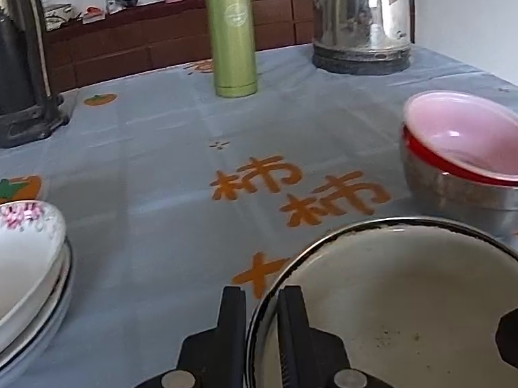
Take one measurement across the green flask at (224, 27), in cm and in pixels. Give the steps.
True span ≈ 5.6 cm
Edge pixels: (209, 29), (253, 25)
Span in the image = √((253 - 209)² + (29 - 25)²) = 44 px
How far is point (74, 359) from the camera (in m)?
0.21
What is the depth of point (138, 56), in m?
2.09
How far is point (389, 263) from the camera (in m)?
0.15
